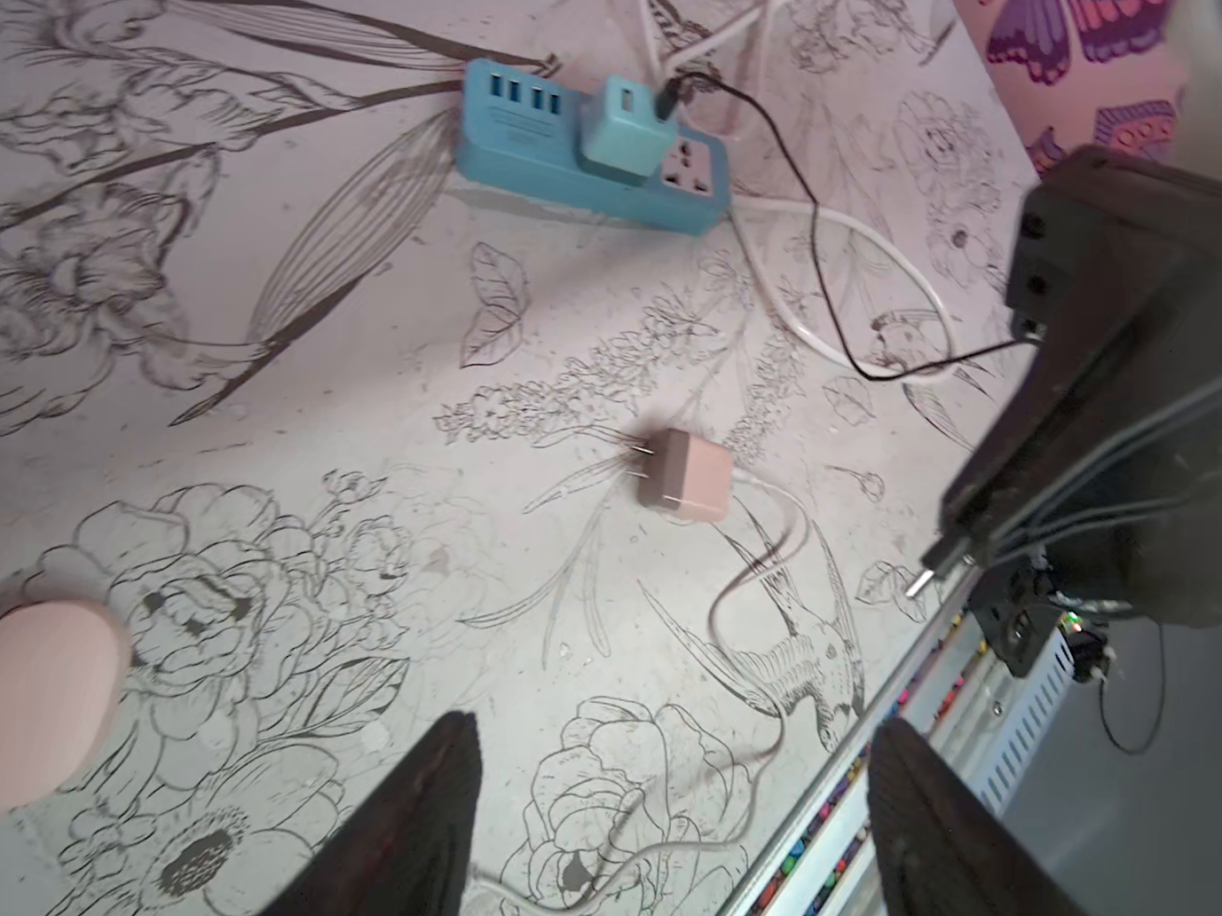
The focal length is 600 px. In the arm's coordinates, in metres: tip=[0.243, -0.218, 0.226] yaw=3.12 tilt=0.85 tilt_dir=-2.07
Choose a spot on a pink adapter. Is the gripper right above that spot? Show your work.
Pink adapter: pixel (683, 486)
Where the gripper would land: (462, 641)
Error right in the picture: about 0.102 m
Error up in the picture: about 0.070 m
Picture right, in the arm's axes = (cos(yaw), sin(yaw)) = (cos(3.12), sin(3.12)) = (-1.000, 0.022)
Picture up, in the arm's axes = (-sin(yaw), cos(yaw)) = (-0.022, -1.000)
Move = error right * picture right + error up * picture up = 0.102 * (-1.000, 0.022) + 0.070 * (-0.022, -1.000) = (-0.104, -0.068) m
New position = tip + move = (0.243, -0.218) + (-0.104, -0.068) = (0.139, -0.286) m
Distance to move = sqrt((-0.104)^2 + (-0.068)^2) = 0.124 m
Lined up (within 0.02 m)? 0.124 >= 0.02, so no
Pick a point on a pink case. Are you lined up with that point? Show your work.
Pink case: pixel (31, 709)
Where the gripper would land: (462, 641)
Error right in the picture: about -0.138 m
Error up in the picture: about -0.014 m
Picture right, in the arm's axes = (cos(yaw), sin(yaw)) = (cos(3.12), sin(3.12)) = (-1.000, 0.022)
Picture up, in the arm's axes = (-sin(yaw), cos(yaw)) = (-0.022, -1.000)
Move = error right * picture right + error up * picture up = -0.138 * (-1.000, 0.022) + (-0.014) * (-0.022, -1.000) = (0.138, 0.011) m
New position = tip + move = (0.243, -0.218) + (0.138, 0.011) = (0.381, -0.207) m
Distance to move = sqrt(0.138^2 + 0.011^2) = 0.138 m
Lined up (within 0.02 m)? 0.138 >= 0.02, so no
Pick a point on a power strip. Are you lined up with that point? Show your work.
Power strip: pixel (517, 139)
Where the gripper would land: (462, 641)
Error right in the picture: about 0.001 m
Error up in the picture: about 0.231 m
Picture right, in the arm's axes = (cos(yaw), sin(yaw)) = (cos(3.12), sin(3.12)) = (-1.000, 0.022)
Picture up, in the arm's axes = (-sin(yaw), cos(yaw)) = (-0.022, -1.000)
Move = error right * picture right + error up * picture up = 0.001 * (-1.000, 0.022) + 0.231 * (-0.022, -1.000) = (-0.006, -0.231) m
New position = tip + move = (0.243, -0.218) + (-0.006, -0.231) = (0.237, -0.449) m
Distance to move = sqrt((-0.006)^2 + (-0.231)^2) = 0.231 m
Lined up (within 0.02 m)? 0.231 >= 0.02, so no
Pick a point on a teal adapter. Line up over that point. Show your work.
Teal adapter: pixel (625, 128)
Where the gripper would land: (462, 641)
Error right in the picture: about 0.043 m
Error up in the picture: about 0.223 m
Picture right, in the arm's axes = (cos(yaw), sin(yaw)) = (cos(3.12), sin(3.12)) = (-1.000, 0.022)
Picture up, in the arm's axes = (-sin(yaw), cos(yaw)) = (-0.022, -1.000)
Move = error right * picture right + error up * picture up = 0.043 * (-1.000, 0.022) + 0.223 * (-0.022, -1.000) = (-0.048, -0.222) m
New position = tip + move = (0.243, -0.218) + (-0.048, -0.222) = (0.195, -0.440) m
Distance to move = sqrt((-0.048)^2 + (-0.222)^2) = 0.227 m
Lined up before the move (within 0.02 m)? 0.227 >= 0.02, so no
